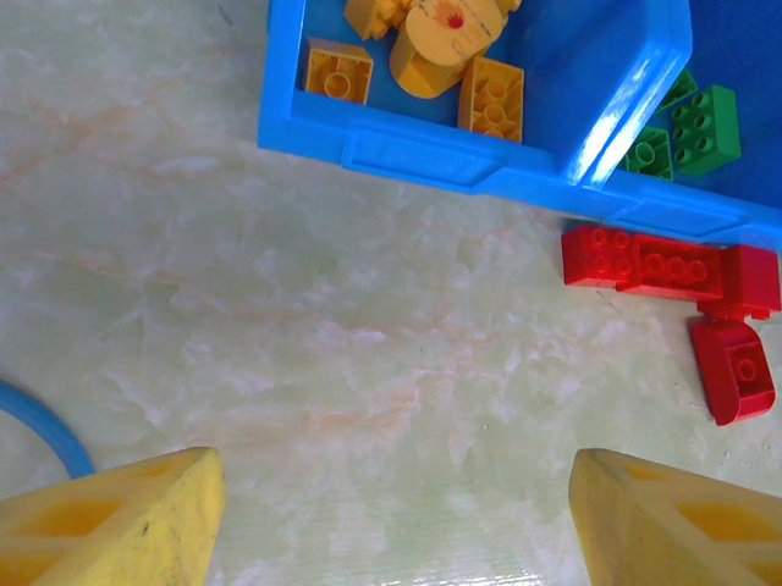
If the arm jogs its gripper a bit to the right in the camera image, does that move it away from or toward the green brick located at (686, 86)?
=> toward
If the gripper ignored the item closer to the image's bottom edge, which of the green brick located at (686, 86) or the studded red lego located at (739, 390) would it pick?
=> the green brick
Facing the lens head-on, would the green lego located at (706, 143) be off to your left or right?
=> left
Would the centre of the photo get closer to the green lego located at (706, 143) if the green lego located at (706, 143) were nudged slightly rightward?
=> no
